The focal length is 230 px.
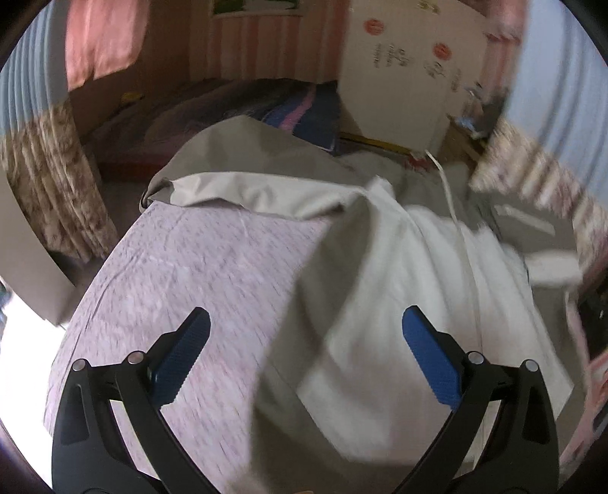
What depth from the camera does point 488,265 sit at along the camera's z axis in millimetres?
310

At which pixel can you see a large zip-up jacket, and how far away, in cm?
(399, 274), 28.8 cm

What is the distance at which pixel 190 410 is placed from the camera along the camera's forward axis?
164 mm

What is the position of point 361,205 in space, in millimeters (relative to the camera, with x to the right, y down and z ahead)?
(87, -58, 346)

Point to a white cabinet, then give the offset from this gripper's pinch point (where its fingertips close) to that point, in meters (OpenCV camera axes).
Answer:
[403,76], offset (1.042, -1.794, 1.714)

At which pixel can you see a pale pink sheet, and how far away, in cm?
(198, 266), 28.2 cm

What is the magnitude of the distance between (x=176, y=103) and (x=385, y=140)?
2.236m

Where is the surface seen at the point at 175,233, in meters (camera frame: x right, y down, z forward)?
(-0.194, -0.015, 0.317)

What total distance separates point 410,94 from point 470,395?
9.072 ft

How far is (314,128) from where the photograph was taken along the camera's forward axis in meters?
1.224

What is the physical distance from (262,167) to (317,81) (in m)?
2.977

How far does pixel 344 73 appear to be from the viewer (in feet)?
6.458

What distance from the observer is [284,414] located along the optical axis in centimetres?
15.4

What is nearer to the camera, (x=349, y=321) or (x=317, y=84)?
(x=349, y=321)

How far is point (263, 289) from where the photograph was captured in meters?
0.272

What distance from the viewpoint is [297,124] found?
1.219m

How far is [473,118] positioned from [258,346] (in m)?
2.893

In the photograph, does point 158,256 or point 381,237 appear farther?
point 381,237

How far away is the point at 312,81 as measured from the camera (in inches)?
100.96

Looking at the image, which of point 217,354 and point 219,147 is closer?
point 217,354
